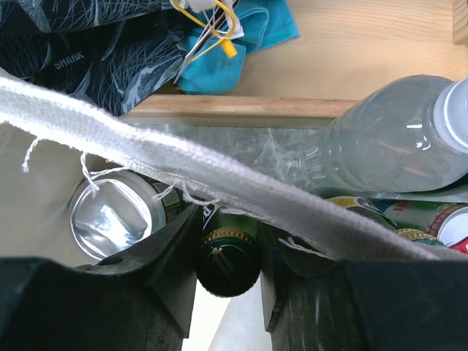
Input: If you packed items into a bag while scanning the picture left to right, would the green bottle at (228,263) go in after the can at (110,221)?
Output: yes
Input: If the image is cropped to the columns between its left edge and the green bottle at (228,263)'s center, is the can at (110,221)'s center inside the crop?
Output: yes
